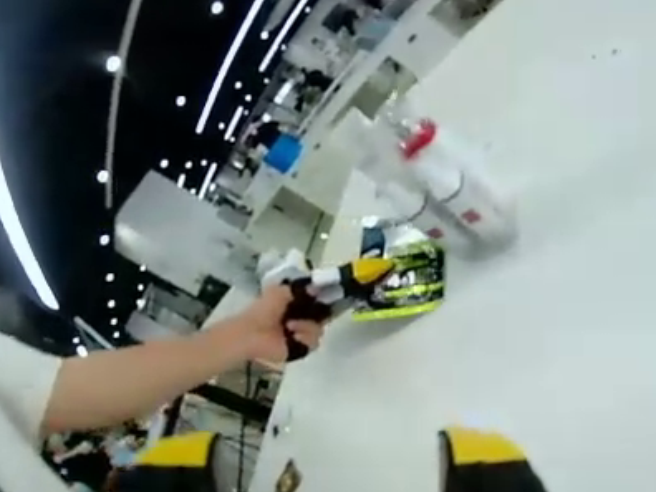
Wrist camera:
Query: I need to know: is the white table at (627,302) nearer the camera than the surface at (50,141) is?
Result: yep
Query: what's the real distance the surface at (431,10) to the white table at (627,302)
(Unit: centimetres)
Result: approx. 218 cm
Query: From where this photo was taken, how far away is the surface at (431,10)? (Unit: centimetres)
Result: approx. 170 cm
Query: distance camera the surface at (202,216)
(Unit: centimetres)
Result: approx. 467 cm
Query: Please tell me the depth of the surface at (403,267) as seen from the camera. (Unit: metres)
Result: approx. 0.40 m
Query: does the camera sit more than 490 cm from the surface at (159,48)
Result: nope
